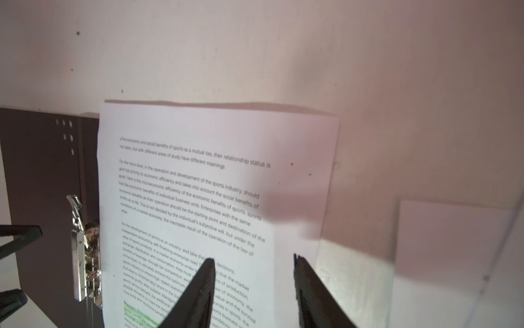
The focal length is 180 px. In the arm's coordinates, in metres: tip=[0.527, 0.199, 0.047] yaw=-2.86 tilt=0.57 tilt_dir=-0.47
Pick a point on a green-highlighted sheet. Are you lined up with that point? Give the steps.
Green-highlighted sheet: at (198, 170)
Where the gripper would land: (269, 241)
Error right in the picture ~ -0.055 m
Error up in the picture ~ 0.041 m
Picture right, in the arm's axes = (cos(yaw), sin(yaw)) = (cos(-2.86), sin(-2.86)) = (-0.961, -0.278)
Picture up, in the arm's axes = (-sin(yaw), cos(yaw)) = (0.278, -0.961)
Move = error right * picture right + error up * picture up = -0.055 * (-0.961, -0.278) + 0.041 * (0.278, -0.961) = (0.064, -0.024) m
Target = tip + move = (0.527, 0.199) + (0.064, -0.024) = (0.591, 0.175) m
Distance to move = sqrt(0.064**2 + (-0.024)**2) = 0.068 m
Lined up (within 0.02 m)? 0.068 >= 0.02, so no
